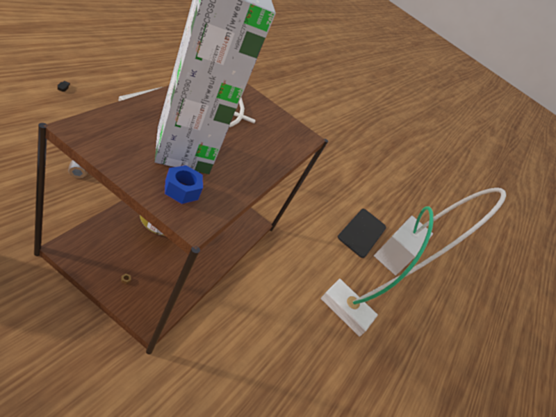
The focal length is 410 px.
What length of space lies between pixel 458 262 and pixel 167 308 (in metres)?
0.83

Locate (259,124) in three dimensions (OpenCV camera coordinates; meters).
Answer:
(-0.029, -0.134, 0.647)

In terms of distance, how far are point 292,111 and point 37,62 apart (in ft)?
2.20

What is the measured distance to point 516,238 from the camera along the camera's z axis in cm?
128.5

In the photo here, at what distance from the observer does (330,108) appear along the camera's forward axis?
1.37 m

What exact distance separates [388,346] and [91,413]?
51.5 centimetres

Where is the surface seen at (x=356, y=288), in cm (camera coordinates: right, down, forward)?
(16.3, 16.6, 84.0)

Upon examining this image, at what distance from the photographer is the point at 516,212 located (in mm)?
1423

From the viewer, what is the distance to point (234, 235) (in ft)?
2.56

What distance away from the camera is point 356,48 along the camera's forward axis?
194.0 cm

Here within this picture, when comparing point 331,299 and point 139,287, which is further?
point 331,299

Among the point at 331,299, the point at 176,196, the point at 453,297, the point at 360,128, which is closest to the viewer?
the point at 176,196

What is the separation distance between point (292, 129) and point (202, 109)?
0.847ft

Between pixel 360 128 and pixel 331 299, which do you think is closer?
pixel 331 299

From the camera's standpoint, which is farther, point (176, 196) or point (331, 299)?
point (331, 299)

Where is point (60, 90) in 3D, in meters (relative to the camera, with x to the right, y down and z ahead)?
(-0.467, -0.253, 0.874)

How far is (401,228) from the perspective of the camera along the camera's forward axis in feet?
3.02

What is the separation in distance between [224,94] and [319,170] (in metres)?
0.67

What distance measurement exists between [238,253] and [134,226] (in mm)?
190

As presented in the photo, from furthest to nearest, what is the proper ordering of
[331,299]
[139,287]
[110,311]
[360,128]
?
1. [360,128]
2. [331,299]
3. [139,287]
4. [110,311]

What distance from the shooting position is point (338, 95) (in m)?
1.47

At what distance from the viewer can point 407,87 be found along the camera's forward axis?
1861 mm

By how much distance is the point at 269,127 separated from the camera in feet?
2.14
